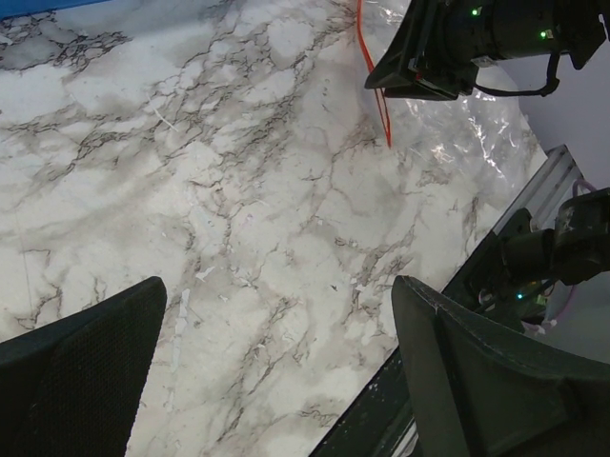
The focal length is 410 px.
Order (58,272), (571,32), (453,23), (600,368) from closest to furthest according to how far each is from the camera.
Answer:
(600,368)
(58,272)
(571,32)
(453,23)

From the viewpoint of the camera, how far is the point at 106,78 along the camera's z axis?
32.7 cm

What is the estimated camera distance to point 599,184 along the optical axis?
0.726m

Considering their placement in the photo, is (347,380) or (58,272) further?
(347,380)

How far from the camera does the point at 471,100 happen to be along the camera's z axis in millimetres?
619

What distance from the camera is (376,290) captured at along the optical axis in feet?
1.400

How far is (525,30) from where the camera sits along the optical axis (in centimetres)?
30.8

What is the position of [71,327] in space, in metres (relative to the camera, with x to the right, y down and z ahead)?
(-0.054, 0.023, 0.094)

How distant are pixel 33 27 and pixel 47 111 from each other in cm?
6.9

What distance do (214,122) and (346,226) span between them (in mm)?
164

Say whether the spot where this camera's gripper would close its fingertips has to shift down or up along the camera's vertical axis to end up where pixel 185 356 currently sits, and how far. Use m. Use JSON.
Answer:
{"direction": "down", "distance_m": 0.076}

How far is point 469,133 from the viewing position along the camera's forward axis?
1.944 ft

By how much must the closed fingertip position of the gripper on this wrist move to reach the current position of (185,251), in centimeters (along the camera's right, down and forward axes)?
(-8.6, -0.2, 17.9)

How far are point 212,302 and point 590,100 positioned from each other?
68.5 centimetres

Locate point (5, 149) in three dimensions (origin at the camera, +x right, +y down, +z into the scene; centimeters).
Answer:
(-20.5, -5.4, 27.7)

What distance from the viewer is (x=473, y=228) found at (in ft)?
1.780

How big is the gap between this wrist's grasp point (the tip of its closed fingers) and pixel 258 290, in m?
0.211

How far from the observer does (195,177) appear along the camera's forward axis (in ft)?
1.143

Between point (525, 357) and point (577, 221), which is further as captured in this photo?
point (577, 221)

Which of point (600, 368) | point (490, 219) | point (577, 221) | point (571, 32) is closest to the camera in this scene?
point (600, 368)

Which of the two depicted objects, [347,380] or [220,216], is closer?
[220,216]

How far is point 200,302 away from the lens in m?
0.324

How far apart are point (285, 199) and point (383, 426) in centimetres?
23.4

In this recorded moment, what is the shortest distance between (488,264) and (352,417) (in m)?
0.276

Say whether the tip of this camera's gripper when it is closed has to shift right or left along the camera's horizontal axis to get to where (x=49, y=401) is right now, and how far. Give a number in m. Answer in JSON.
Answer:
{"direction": "left", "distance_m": 0.039}

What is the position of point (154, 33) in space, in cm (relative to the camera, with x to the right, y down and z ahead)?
(-13.2, -17.1, 36.0)

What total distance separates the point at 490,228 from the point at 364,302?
0.254 m
